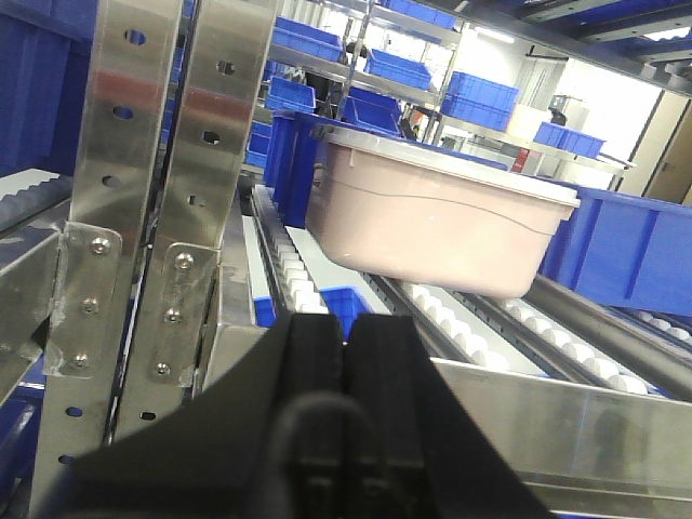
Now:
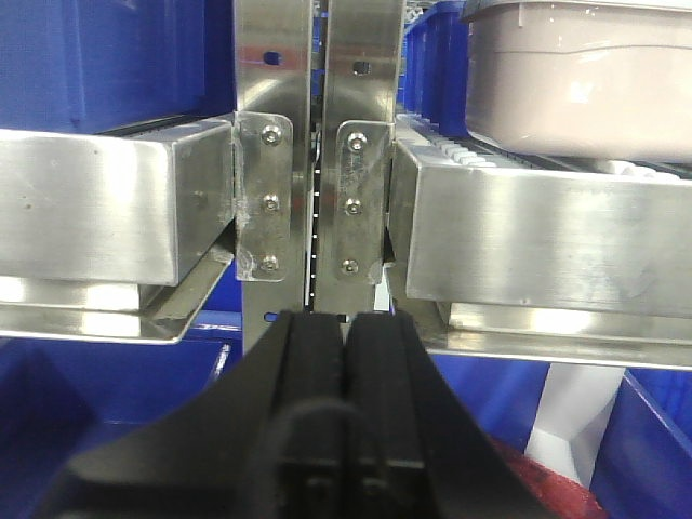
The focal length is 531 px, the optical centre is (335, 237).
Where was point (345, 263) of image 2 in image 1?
[158, 366]
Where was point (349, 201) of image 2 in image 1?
[170, 311]
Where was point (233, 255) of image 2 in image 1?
[41, 351]
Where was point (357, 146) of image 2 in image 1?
[183, 265]
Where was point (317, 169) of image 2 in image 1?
[143, 278]
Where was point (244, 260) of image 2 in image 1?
[53, 356]
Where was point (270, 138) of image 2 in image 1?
[98, 250]
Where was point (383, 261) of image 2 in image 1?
[195, 366]
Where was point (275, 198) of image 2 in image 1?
[94, 302]
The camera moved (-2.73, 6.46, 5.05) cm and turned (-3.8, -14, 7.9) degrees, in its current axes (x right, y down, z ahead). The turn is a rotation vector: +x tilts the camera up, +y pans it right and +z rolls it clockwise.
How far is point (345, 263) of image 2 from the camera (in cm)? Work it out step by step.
Match in image 1: (158, 366)
Lens distortion: small
Corrected for the turn = (158, 366) rotated by (3.8, 14, -7.9) degrees = (311, 337)
Shift in y = 337 - 263 = 74 px
Pixels from centre = 337 - 237 = 100 px
Depth = (focal length * move down - pixels from centre * move ahead) / shift = (531 * 6.46 - 100 * 5.05) / 74 = (3430.26 - 505) / 74 = 2925.26 / 74 = 39.5 cm
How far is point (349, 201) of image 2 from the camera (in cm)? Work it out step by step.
Match in image 1: (170, 311)
Lens distortion: small
Corrected for the turn = (170, 311) rotated by (3.8, 14, -7.9) degrees = (314, 285)
Shift in y = 285 - 201 = 84 px
Pixels from centre = 285 - 237 = 48 px
Depth = (focal length * move down - pixels from centre * move ahead) / shift = (531 * 6.46 - 48 * 5.05) / 84 = (3430.26 - 242.4) / 84 = 3187.86 / 84 = 38.0 cm
